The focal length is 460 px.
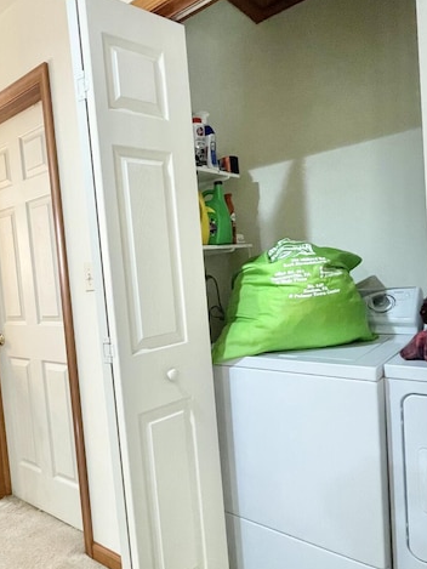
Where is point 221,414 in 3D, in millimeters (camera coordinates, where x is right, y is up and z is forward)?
(19, -475, 1660)

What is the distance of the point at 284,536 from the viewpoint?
5.13ft

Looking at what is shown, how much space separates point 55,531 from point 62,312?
111 cm

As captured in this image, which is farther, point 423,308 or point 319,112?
point 319,112

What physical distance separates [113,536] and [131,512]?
72 centimetres

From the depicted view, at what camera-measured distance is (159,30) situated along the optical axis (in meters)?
1.41

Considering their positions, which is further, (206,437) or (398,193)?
(398,193)

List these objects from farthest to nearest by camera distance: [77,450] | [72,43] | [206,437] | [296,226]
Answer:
[296,226] → [77,450] → [206,437] → [72,43]

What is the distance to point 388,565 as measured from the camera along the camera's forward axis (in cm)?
138

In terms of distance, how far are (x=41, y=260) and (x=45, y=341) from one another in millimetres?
409

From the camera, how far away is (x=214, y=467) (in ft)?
5.05

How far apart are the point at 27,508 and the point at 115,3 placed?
240cm

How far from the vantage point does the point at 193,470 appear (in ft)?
4.81

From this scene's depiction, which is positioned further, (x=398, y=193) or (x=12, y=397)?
(x=12, y=397)

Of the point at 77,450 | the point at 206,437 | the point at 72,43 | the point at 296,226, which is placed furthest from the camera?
the point at 296,226

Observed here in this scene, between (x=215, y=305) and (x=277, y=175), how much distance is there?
716 millimetres

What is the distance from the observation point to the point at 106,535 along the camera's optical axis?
1.86m

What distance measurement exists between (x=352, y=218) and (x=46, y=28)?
1.52m

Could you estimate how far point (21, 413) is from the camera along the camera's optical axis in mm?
2385

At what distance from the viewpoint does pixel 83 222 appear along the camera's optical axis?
5.88 feet

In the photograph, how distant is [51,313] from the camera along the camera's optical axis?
216 centimetres

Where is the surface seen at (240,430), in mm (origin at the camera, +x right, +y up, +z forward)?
(86, -517, 1620)

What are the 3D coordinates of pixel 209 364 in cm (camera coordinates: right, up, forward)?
(-2, -27, 153)
